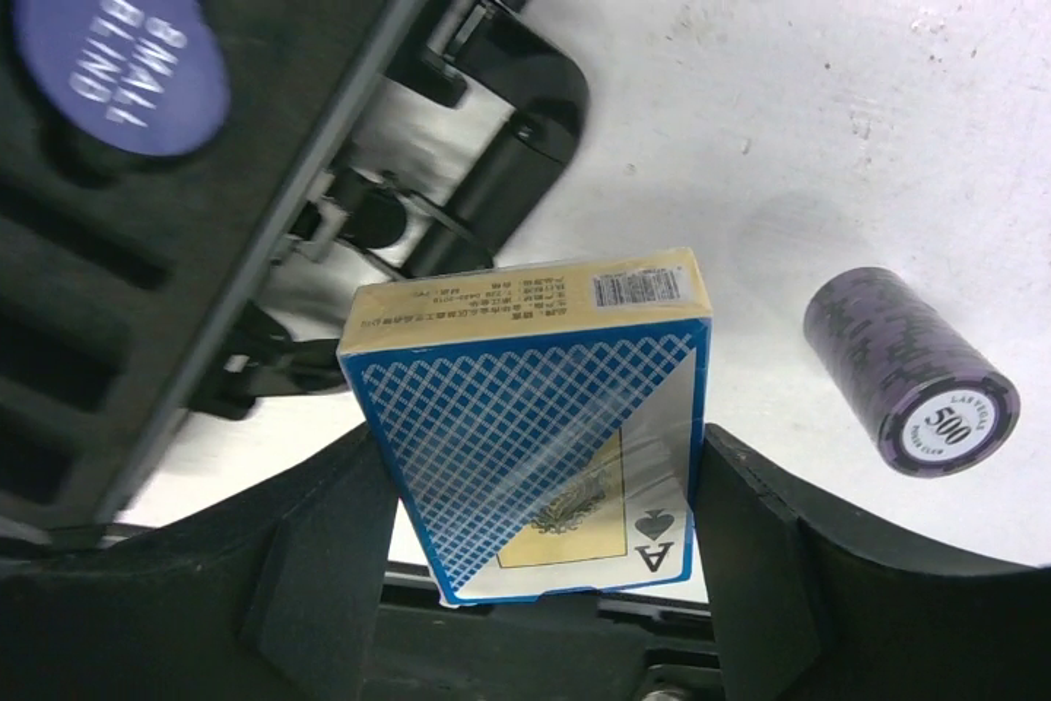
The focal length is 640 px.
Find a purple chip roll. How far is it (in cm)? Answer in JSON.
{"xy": [933, 402], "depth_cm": 17.8}
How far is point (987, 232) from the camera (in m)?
0.223
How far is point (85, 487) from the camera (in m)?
0.207
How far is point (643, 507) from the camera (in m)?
0.142
